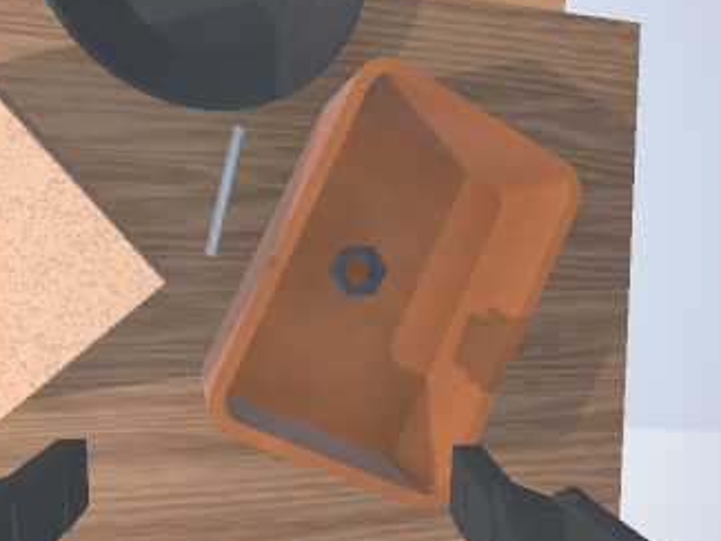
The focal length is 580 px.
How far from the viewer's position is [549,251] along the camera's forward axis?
284mm

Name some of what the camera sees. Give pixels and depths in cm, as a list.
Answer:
- nut (371, 264): 31.2 cm
- bin (435, 298): 33.2 cm

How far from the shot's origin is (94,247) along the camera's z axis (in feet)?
0.64

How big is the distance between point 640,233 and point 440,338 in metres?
1.07

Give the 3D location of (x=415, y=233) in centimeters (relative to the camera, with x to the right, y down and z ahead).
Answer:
(3.1, -2.0, 32.8)

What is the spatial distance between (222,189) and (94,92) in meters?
0.08

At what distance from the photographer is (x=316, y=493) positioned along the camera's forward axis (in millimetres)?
316

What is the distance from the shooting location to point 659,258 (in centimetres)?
127.0

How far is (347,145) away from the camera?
0.32 metres

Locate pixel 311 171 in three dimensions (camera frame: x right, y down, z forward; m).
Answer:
(-0.021, -0.042, 0.249)

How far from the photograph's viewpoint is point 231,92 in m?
0.28

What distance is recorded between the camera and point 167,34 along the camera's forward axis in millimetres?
284

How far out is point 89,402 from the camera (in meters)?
0.28
